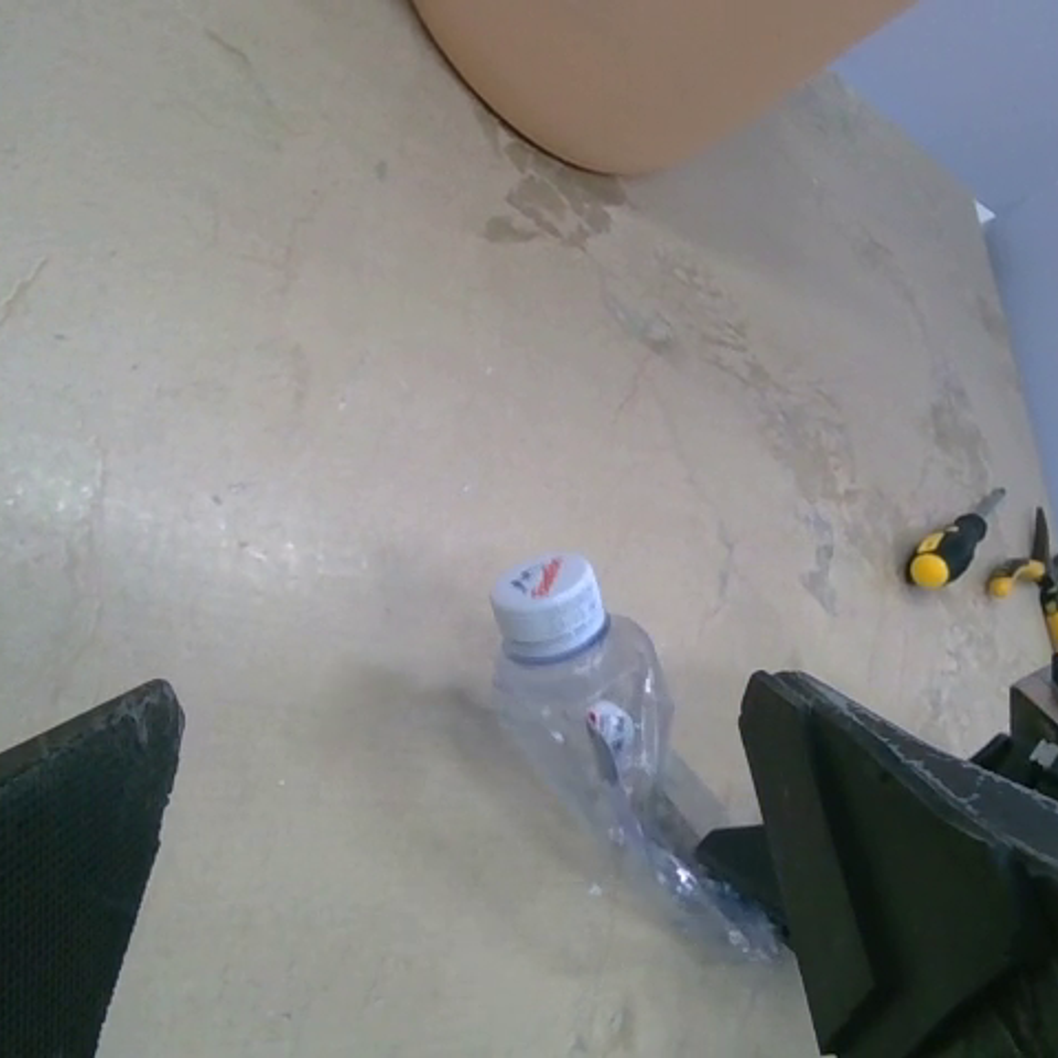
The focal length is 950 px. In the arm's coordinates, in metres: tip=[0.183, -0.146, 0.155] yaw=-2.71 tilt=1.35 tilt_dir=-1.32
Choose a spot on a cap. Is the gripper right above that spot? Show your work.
Cap: pixel (549, 605)
Going straight down, the gripper lands at: (152, 812)
Offset right in the image ≈ 0.087 m
Offset up in the image ≈ 0.061 m
Image right, in the arm's axes = (cos(yaw), sin(yaw)) = (cos(-2.71), sin(-2.71)) = (-0.908, -0.418)
Image up, in the arm's axes = (-sin(yaw), cos(yaw)) = (0.418, -0.908)
Move = offset right × image right + offset up × image up = 0.087 × (-0.908, -0.418) + 0.061 × (0.418, -0.908) = (-0.053, -0.092) m
Target = tip + move = (0.183, -0.146) + (-0.053, -0.092) = (0.130, -0.238) m
Length of the move = √((-0.053)² + (-0.092)²) = 0.106 m
Lined up (within 0.02 m)? 0.106 ≥ 0.02, so no
